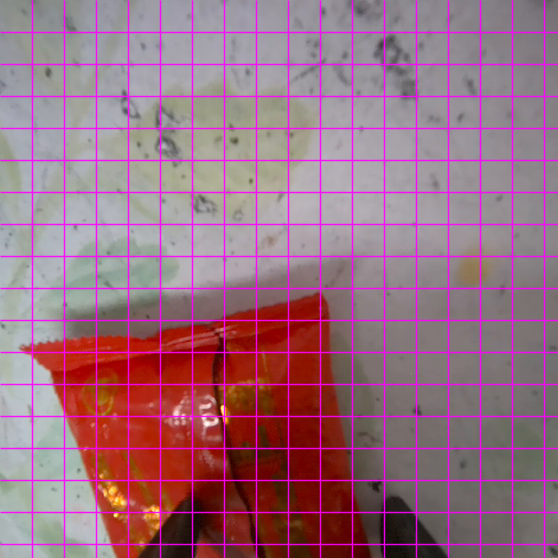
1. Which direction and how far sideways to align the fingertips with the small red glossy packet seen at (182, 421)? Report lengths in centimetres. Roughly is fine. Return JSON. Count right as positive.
{"right_cm": -3}
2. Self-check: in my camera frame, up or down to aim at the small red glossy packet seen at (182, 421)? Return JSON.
{"answer": "up"}
